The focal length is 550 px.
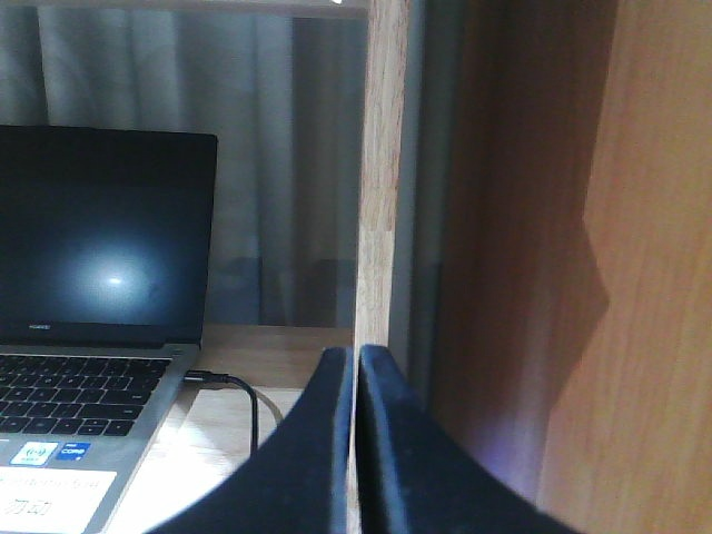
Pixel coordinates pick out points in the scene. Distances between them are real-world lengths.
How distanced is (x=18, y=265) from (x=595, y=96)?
52.8 cm

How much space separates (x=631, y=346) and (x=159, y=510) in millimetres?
307

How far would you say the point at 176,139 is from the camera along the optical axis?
0.575 m

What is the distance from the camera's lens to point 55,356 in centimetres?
50.6

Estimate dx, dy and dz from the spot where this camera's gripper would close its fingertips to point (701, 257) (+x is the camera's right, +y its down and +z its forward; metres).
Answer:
(0.173, -0.026, 0.156)

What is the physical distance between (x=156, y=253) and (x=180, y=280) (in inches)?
1.46

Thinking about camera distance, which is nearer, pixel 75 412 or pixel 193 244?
pixel 75 412

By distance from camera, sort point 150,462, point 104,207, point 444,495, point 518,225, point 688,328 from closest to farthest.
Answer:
point 444,495 < point 688,328 < point 150,462 < point 518,225 < point 104,207

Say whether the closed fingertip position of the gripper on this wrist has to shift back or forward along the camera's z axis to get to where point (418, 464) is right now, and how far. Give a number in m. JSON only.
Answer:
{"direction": "back", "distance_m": 0.046}

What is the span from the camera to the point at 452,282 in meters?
0.699

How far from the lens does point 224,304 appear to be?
0.698 meters

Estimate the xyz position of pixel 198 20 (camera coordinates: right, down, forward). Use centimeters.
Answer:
(-17.5, -25.8, 62.7)

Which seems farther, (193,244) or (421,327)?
(421,327)

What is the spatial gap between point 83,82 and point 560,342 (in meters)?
0.566

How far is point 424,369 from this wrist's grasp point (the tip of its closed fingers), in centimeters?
67.0

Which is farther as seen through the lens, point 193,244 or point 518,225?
point 193,244

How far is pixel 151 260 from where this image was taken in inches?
21.49

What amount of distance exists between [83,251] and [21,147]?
12.8cm

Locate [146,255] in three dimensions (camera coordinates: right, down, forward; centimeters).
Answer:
(-20.5, 0.6, 54.6)

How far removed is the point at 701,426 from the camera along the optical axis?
0.276 meters

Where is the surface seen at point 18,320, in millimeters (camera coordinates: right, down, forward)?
(-320, 69, 530)

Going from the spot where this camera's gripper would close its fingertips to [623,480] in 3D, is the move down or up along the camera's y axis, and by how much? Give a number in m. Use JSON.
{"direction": "down", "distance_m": 0.111}

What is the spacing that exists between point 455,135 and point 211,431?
439 millimetres

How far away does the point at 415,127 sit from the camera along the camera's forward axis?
68.3 cm

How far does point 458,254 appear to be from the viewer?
0.674 m

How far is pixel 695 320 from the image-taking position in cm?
28.0

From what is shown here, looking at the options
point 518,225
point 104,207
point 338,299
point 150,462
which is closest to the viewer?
point 150,462
